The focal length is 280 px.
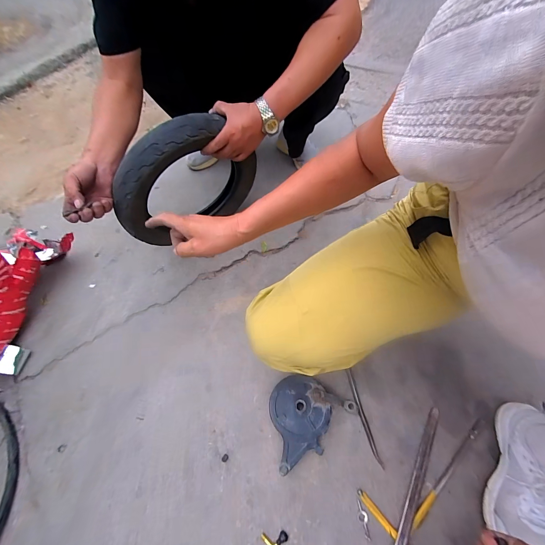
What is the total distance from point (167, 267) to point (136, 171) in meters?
0.335

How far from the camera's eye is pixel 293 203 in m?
0.398

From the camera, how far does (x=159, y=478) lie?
539mm

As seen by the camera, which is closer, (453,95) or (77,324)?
(453,95)

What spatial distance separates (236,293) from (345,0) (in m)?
0.647

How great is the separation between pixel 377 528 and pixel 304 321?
0.397 m

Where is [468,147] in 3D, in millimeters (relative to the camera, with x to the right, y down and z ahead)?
(116, -74, 164)

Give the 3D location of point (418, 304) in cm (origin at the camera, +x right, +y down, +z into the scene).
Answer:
(22.9, 5.0, 43.5)

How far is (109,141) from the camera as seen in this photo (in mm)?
593

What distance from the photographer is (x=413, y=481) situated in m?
0.521

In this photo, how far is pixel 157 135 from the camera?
0.522 metres

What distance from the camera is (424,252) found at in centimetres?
43.2

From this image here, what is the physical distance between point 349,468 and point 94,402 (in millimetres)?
553

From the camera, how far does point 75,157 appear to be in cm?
119.9

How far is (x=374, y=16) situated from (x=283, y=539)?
2475 millimetres

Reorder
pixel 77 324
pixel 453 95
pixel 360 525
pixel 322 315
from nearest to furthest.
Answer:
1. pixel 453 95
2. pixel 322 315
3. pixel 360 525
4. pixel 77 324

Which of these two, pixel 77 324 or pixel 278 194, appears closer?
pixel 278 194

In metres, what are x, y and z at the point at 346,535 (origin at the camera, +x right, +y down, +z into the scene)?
(0.130, 0.464, 0.490)

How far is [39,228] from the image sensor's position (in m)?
0.909

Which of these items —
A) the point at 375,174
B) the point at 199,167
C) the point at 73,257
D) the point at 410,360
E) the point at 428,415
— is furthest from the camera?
the point at 199,167

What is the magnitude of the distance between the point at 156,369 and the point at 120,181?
0.411m

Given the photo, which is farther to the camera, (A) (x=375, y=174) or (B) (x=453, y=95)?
(A) (x=375, y=174)

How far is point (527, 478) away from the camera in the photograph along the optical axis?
1.509 feet
